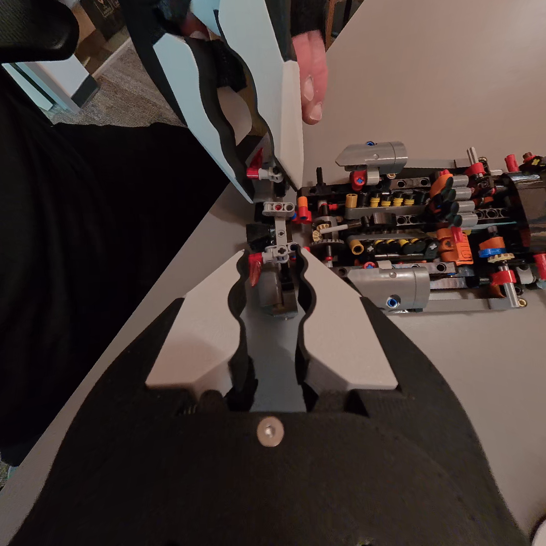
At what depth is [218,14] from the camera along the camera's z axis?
111 millimetres

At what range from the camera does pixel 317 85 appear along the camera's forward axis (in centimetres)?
14.4

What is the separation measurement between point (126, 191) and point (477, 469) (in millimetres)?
345

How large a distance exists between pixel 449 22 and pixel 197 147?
1.029 feet

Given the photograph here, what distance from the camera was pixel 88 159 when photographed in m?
0.285

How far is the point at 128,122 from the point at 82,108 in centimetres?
30.2

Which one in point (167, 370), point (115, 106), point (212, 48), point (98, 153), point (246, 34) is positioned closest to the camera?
point (167, 370)

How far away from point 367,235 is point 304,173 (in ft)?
0.285

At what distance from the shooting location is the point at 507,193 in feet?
0.498

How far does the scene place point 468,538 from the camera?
37 mm

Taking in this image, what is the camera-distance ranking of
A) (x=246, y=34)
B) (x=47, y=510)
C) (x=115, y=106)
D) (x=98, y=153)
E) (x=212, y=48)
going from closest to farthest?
1. (x=47, y=510)
2. (x=246, y=34)
3. (x=212, y=48)
4. (x=98, y=153)
5. (x=115, y=106)

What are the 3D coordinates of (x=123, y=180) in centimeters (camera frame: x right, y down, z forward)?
(-18.4, -11.3, 28.1)

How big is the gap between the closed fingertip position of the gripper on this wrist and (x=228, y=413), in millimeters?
111

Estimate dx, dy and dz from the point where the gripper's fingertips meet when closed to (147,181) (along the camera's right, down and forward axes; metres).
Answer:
(-0.163, -0.104, 0.144)

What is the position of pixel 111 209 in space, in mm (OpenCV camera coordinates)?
(-167, -65, 236)

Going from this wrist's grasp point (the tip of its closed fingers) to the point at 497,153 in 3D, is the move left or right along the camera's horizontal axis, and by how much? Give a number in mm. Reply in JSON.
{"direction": "right", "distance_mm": 190}

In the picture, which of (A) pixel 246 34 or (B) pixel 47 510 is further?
(A) pixel 246 34

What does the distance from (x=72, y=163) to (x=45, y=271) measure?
0.108 metres

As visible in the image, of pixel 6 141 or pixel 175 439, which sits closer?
pixel 175 439

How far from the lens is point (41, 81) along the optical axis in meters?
1.071

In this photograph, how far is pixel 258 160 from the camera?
0.156 m

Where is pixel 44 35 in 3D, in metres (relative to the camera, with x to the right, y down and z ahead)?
(-0.258, -0.269, 0.259)

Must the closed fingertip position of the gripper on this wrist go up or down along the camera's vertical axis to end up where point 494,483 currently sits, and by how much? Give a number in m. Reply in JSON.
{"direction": "down", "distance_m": 0.057}

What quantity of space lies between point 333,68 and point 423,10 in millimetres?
115

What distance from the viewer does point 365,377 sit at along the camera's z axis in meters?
0.065

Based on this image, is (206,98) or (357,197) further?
(357,197)

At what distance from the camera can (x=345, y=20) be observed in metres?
1.183
